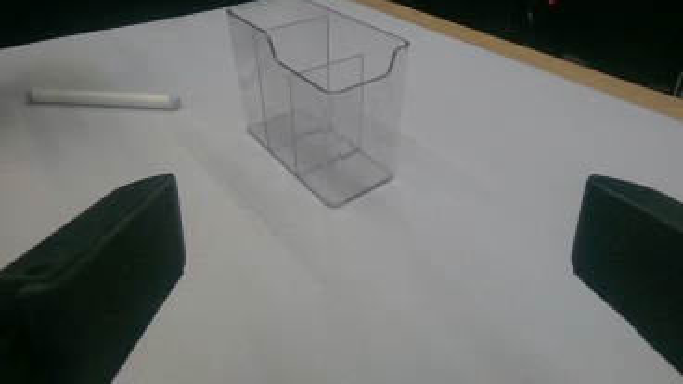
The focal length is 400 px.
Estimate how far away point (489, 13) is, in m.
1.657
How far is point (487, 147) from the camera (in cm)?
32.7
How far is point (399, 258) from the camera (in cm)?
23.6
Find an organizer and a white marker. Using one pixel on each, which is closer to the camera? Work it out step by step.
Organizer: at (322, 64), depth: about 30.3 cm
White marker: at (39, 95), depth: about 37.4 cm
Comparison: 30.3 < 37.4
Answer: organizer
